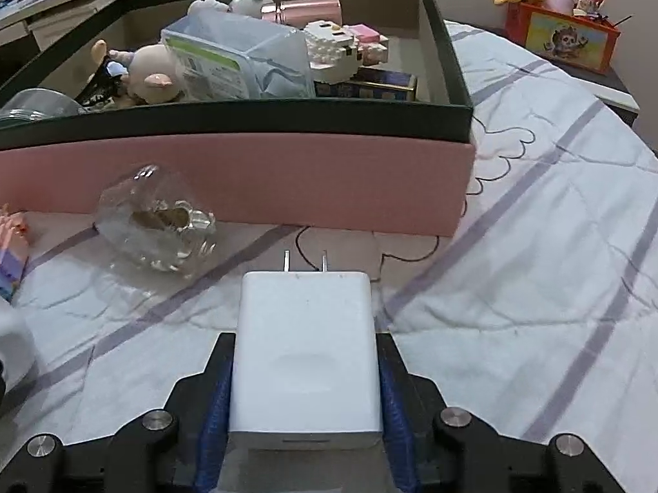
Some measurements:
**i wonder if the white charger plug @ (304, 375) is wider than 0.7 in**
yes

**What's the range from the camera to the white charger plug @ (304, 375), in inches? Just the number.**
3.8

